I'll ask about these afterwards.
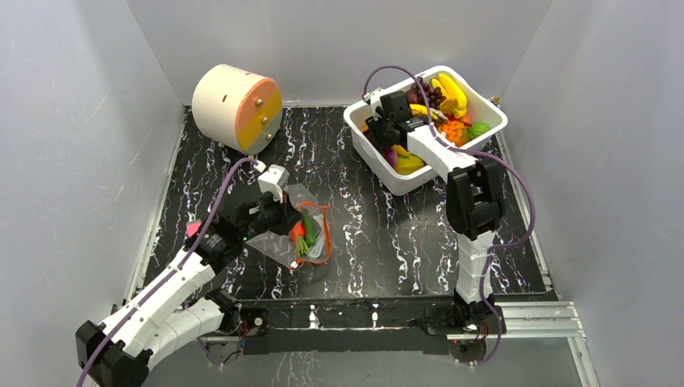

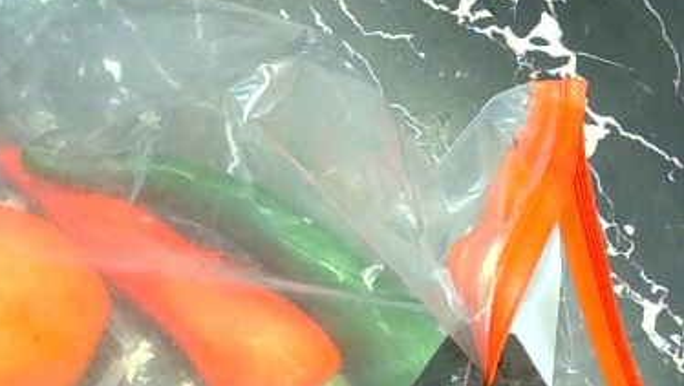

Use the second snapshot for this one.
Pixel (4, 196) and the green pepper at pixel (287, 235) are 101 mm apart.
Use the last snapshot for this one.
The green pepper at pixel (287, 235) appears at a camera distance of 309 mm.
